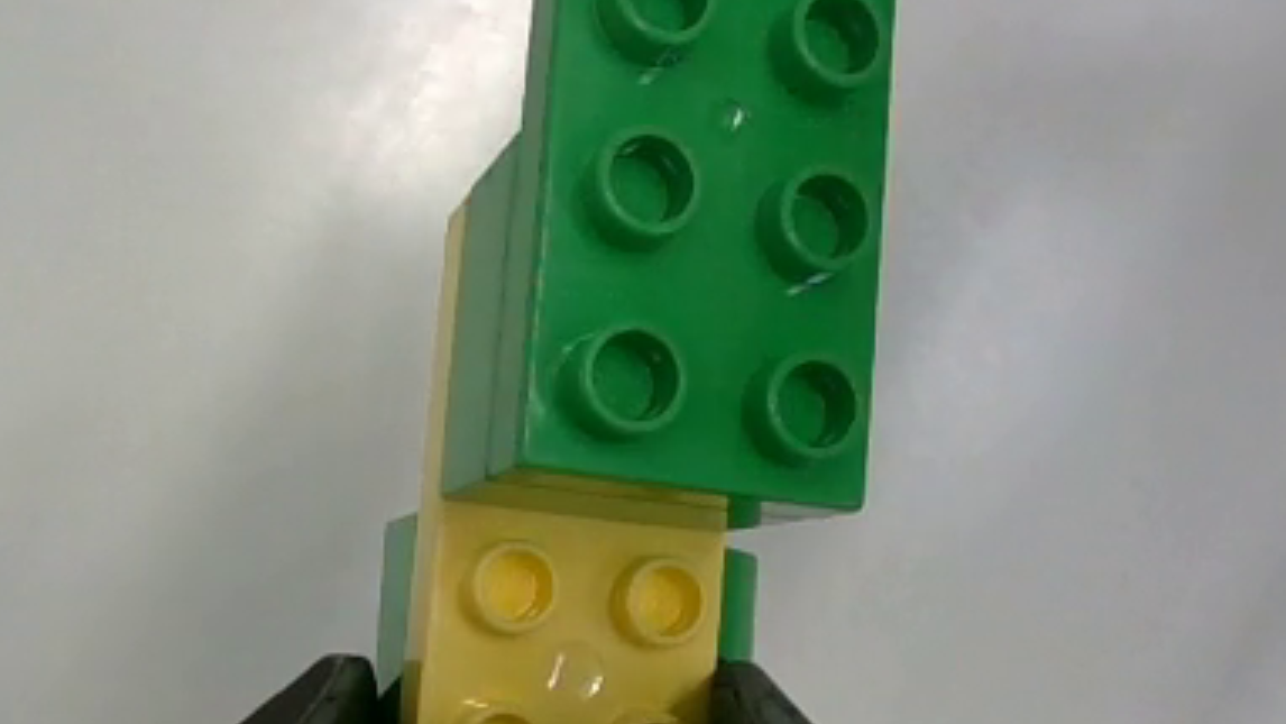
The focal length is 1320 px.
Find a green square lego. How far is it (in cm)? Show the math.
Position in the image: (671, 335)
Endpoints: (527, 111), (884, 154)
Apparent size = sqrt((884 - 527)^2 + (154 - 111)^2) = 360 px
True size: about 3.2 cm
Depth = focal length * true size / apparent size = 1320 * 3.2 / 360 = 11.7 cm
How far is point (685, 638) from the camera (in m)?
0.14
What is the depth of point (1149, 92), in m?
0.36
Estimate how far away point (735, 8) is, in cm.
11.3
